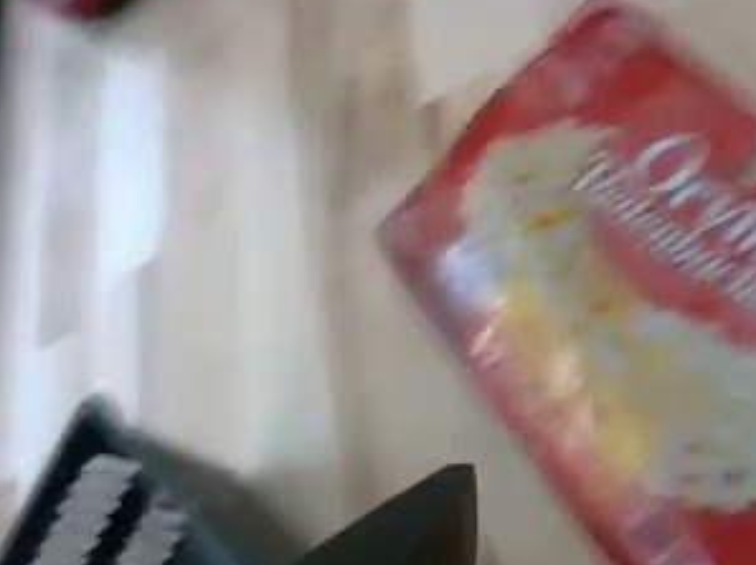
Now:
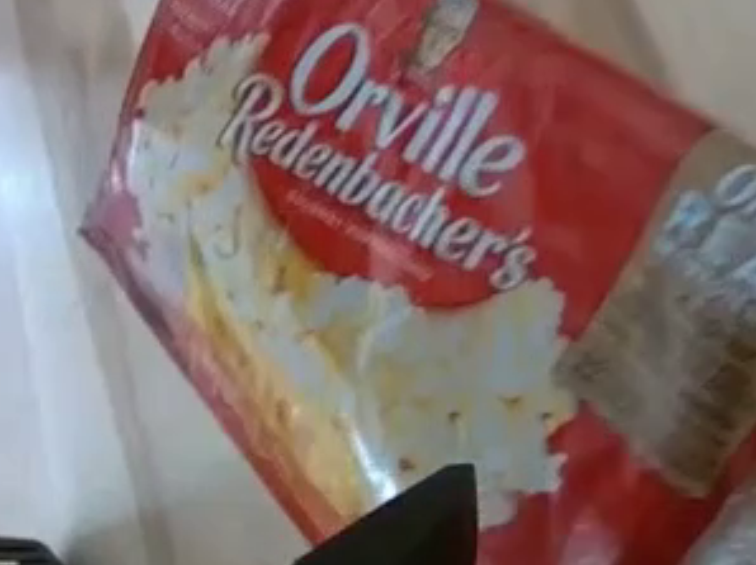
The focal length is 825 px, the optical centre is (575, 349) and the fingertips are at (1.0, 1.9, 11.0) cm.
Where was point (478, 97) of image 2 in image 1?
out of view
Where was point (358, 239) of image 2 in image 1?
[679, 285]
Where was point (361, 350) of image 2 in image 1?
[668, 363]
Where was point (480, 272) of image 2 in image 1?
out of view
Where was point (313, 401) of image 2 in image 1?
[615, 390]
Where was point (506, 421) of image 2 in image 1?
out of view
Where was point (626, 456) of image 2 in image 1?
out of view
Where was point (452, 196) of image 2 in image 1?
out of view
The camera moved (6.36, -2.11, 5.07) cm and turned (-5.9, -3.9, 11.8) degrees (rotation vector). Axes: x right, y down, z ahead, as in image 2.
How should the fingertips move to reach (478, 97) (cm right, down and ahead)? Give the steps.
Match in image 1: out of view, so can't triangulate
Depth ≈ 12.2 cm
Right of the camera = (x − centre x) × depth / focal length = (478 − 575) × 12.2 / 825 = -1.4 cm
Down from the camera = (y − centre y) × depth / focal length = (97 − 349) × 12.2 / 825 = -3.7 cm
Offset = (right, down, depth) − fingertips = (-1.4, -3.7, 12.2) − (1.0, 1.9, 11.0) = (-2.4, -5.6, 1.2) cm
Would the fingertips close on that exact spot? no
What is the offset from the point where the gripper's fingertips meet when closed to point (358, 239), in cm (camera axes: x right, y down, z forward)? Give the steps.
Match in image 1: (679, 285)
Lens distortion: small
Corrected for the turn = (679, 285) rotated by (5.9, 3.9, -11.8) degrees = (714, 172)
Parallax in x = 714 − 358 = 356 px
Pixels from centre = 714 − 575 = 139 px
Depth = (focal length × move right − pixels from centre × move ahead) / parallax = (825 × 6.36 − 139 × 5.07) / 356 = (5247 − 704.73) / 356 = 4542.27 / 356 = 12.8 cm
Right of the camera = (x − centre x) × depth / focal length = (358 − 575) × 12.8 / 825 = -3.4 cm
Down from the camera = (y − centre y) × depth / focal length = (239 − 349) × 12.8 / 825 = -1.7 cm
Offset = (right, down, depth) − fingertips = (-3.4, -1.7, 12.8) − (1.0, 1.9, 11.0) = (-4.4, -3.6, 1.8) cm
Would the fingertips close on that exact spot? no
